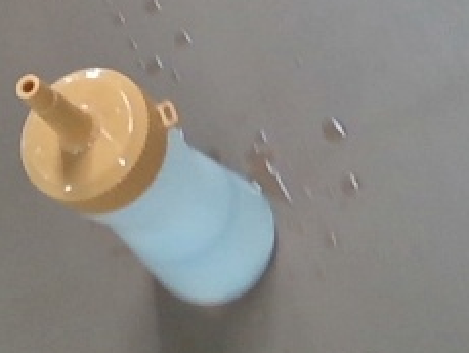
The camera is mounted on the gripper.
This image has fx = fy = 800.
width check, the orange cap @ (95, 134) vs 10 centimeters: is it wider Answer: No.
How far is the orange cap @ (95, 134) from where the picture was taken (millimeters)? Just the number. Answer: 288
